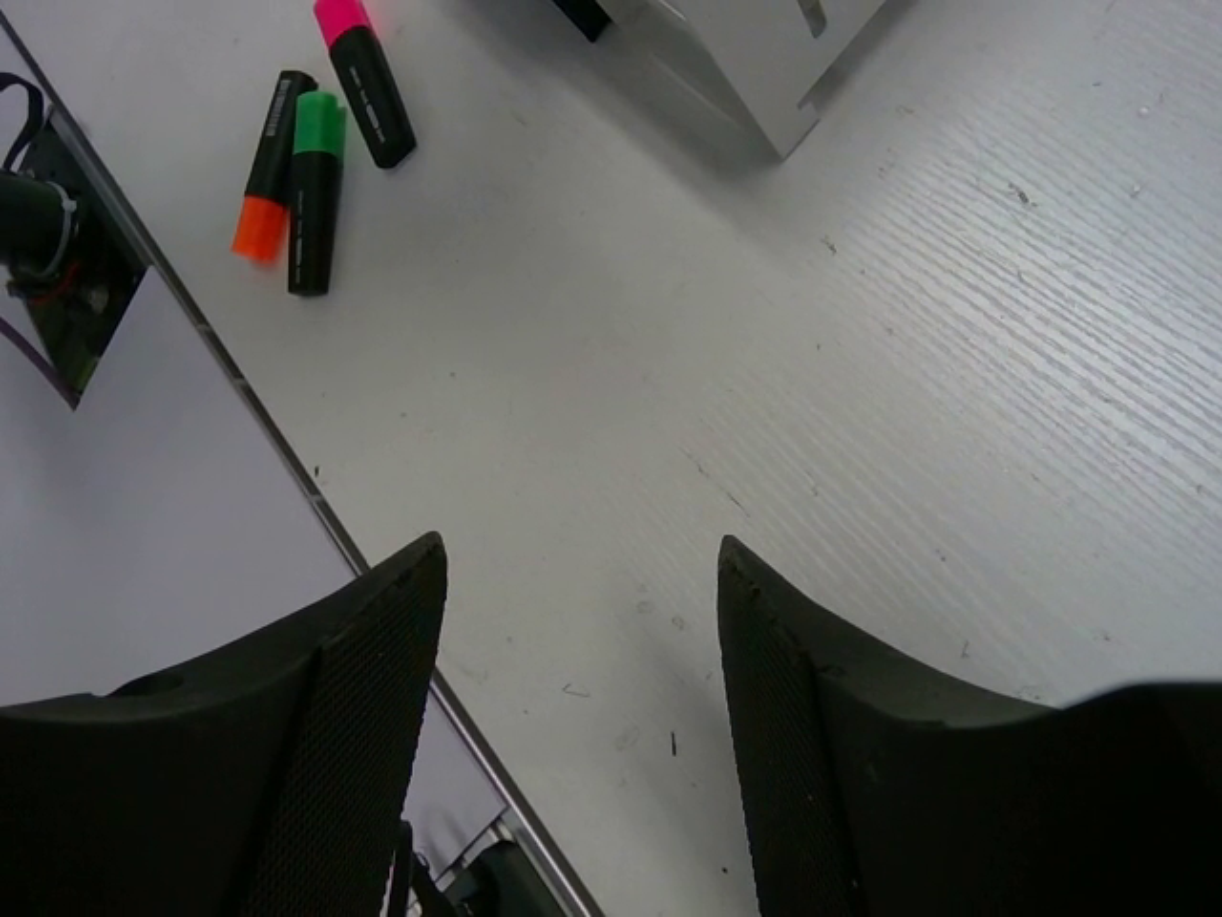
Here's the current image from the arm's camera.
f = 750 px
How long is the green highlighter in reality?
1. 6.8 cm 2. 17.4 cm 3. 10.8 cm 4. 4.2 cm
3.
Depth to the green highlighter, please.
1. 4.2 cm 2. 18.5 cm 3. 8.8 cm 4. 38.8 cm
4.
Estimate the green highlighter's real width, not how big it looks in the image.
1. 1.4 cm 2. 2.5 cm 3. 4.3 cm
2.
